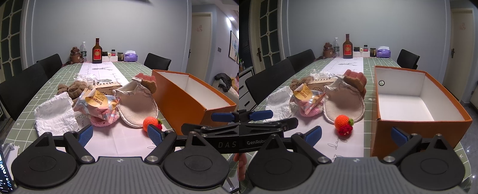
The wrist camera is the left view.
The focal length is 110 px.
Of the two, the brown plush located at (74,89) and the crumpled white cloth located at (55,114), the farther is the brown plush.
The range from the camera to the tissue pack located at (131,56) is 45 inches.
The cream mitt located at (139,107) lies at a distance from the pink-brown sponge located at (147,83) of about 3 inches.
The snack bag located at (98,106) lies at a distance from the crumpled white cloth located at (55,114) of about 5 inches.
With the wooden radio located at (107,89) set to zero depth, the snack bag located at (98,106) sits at -3 inches.
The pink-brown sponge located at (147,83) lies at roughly 13 inches from the camera.
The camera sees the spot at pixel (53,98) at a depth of 10 inches.
